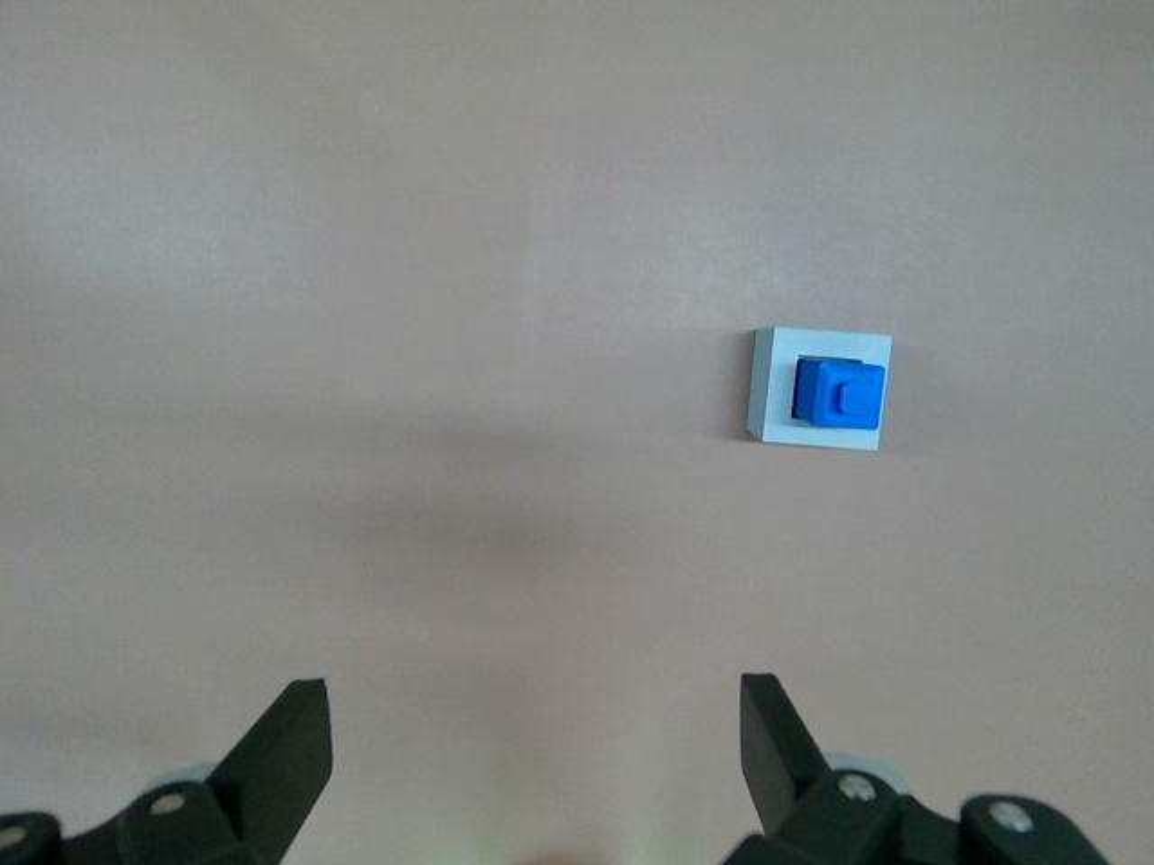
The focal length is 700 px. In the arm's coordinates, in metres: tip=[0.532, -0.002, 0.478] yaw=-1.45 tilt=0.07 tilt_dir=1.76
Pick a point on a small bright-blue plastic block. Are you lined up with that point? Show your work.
Small bright-blue plastic block: at (839, 391)
Where the gripper would land: (615, 420)
Offset right in the image ~ 0.167 m
Offset up in the image ~ 0.034 m
Image right, in the arm's axes = (cos(yaw), sin(yaw)) = (cos(-1.45), sin(-1.45)) = (0.121, -0.993)
Image up, in the arm's axes = (-sin(yaw), cos(yaw)) = (0.993, 0.121)
Move = offset right * image right + offset up * image up = 0.167 * (0.121, -0.993) + 0.034 * (0.993, 0.121) = (0.054, -0.162) m
Goal = tip + move = (0.532, -0.002) + (0.054, -0.162) = (0.586, -0.164) m
Length of the move = sqrt(0.054**2 + (-0.162)**2) = 0.171 m
Lined up (within 0.02 m)? 0.171 >= 0.02, so no
